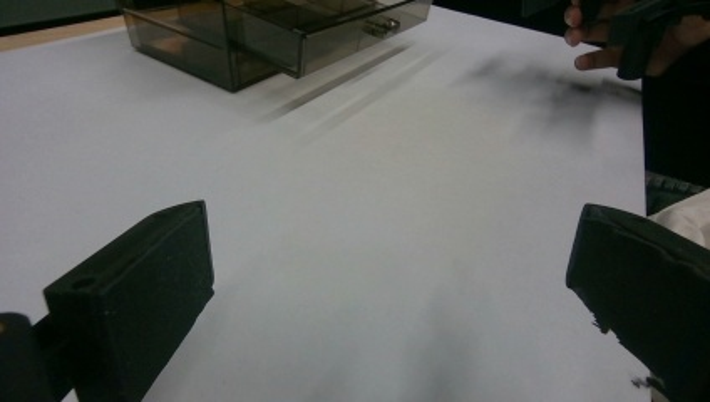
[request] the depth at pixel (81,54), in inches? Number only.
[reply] 12.6
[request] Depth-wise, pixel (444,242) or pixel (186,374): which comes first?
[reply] pixel (186,374)
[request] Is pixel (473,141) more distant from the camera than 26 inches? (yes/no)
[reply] No
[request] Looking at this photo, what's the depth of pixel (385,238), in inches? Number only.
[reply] 7.9
